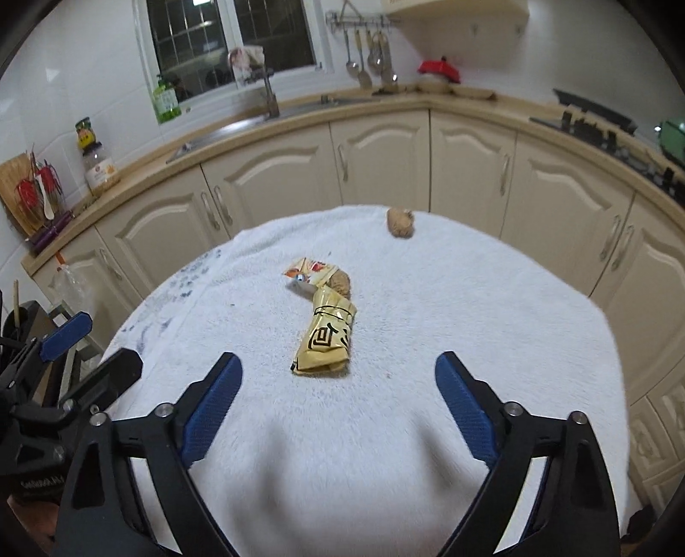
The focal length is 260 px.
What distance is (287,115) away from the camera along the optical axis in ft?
2.589

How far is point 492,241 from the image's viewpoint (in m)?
0.269

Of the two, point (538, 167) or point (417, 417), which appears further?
point (538, 167)

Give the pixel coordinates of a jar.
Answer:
[99, 165]

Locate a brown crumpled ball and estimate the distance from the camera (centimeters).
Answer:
[400,223], 29.0 centimeters

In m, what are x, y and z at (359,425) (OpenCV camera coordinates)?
(0.015, 0.097, 0.158)

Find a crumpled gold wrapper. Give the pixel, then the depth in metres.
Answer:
[326, 338], 0.194 metres

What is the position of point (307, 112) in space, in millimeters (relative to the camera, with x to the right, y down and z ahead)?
(-98, -568, 756)

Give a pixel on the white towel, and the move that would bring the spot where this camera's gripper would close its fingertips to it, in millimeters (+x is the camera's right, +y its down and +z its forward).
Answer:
(385, 449), offset (30, 71, 13)

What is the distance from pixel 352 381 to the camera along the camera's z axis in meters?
0.183

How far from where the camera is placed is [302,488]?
5.08 inches

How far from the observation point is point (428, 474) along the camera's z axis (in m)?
0.124

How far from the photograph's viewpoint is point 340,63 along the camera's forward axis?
1048 millimetres

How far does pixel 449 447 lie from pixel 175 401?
22.0 cm

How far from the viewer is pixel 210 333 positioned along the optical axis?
0.775ft

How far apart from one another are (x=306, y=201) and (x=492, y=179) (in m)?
0.645

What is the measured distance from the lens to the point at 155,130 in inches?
35.03

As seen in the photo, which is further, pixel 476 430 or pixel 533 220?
pixel 533 220

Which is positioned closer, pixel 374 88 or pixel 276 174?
pixel 276 174

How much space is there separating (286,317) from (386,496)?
0.566 feet

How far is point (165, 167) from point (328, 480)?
2.708 ft
